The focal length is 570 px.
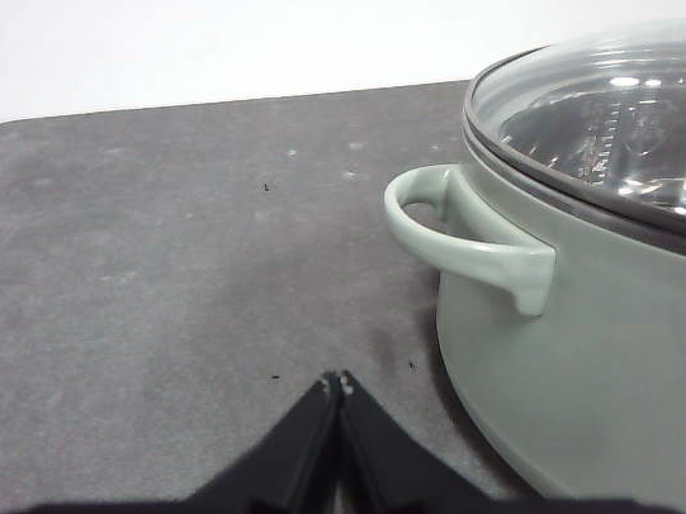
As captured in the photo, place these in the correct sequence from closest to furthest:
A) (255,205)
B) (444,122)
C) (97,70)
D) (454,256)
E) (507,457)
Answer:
(454,256)
(507,457)
(255,205)
(444,122)
(97,70)

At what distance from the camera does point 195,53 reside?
70.2 centimetres

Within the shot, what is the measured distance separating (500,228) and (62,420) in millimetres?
229

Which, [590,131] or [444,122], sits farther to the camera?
[444,122]

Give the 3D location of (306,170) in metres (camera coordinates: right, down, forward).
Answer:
(-0.034, -0.080, 0.534)

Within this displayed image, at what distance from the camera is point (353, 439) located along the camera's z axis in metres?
0.10

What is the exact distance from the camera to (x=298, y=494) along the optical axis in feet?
0.27

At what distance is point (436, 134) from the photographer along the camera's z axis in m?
0.60

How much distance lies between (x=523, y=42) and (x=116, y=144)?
517 mm

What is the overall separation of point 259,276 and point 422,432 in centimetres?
16.6

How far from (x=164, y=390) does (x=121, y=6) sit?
1.762ft

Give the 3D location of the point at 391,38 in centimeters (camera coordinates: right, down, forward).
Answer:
(6.0, -27.2, 72.7)

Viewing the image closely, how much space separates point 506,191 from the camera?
190 mm

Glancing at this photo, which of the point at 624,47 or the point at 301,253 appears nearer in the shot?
the point at 624,47

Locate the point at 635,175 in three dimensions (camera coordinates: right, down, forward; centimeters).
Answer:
(15.6, -4.4, 31.3)

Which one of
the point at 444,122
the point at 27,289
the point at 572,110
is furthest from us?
the point at 444,122

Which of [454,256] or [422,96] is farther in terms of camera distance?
[422,96]

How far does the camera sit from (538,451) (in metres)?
0.21

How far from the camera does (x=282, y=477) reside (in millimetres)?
84

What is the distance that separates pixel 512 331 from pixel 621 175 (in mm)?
159

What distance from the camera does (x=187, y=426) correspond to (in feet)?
0.91

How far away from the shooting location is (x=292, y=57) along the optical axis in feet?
2.37

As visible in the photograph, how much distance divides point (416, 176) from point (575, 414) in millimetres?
99
